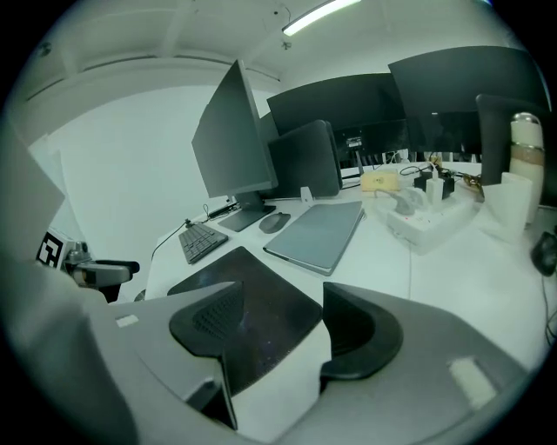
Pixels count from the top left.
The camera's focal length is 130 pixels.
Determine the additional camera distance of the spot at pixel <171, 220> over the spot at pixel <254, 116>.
1000mm.

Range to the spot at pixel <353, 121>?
420mm.

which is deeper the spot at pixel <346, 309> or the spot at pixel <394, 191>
The spot at pixel <394, 191>.

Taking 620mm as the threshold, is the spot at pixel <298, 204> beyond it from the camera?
No.

